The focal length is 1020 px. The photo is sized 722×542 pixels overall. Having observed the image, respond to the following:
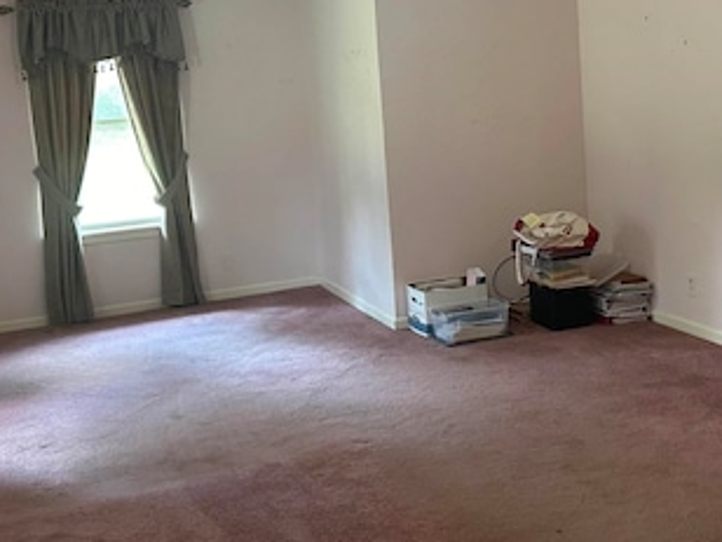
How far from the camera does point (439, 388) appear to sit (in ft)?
15.6

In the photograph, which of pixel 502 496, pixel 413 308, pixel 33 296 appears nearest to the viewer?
pixel 502 496

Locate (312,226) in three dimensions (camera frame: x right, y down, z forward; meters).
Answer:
(-0.33, -0.32, 7.25)

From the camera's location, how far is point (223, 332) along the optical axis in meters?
6.18

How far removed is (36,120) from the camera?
6.55m

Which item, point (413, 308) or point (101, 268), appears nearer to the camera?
point (413, 308)

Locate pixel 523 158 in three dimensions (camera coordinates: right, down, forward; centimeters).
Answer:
(96, -66, 589)

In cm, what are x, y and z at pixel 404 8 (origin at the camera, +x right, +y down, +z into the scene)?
(24, -147, 557)

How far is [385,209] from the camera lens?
5837mm

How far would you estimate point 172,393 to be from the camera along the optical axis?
5.05 meters

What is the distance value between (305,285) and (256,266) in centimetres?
37

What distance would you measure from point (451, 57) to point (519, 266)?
1.25m

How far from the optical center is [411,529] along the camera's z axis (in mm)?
3370

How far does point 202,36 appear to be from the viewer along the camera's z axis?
6790mm

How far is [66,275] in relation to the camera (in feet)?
22.1

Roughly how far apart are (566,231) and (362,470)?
7.21ft

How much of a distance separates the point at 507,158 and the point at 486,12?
85 centimetres

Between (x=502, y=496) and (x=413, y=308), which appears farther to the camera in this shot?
(x=413, y=308)

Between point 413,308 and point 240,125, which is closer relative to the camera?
point 413,308

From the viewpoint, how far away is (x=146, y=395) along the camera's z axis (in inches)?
199

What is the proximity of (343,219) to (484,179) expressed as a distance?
3.80ft

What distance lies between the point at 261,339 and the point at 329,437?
177 centimetres

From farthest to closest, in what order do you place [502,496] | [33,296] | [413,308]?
1. [33,296]
2. [413,308]
3. [502,496]
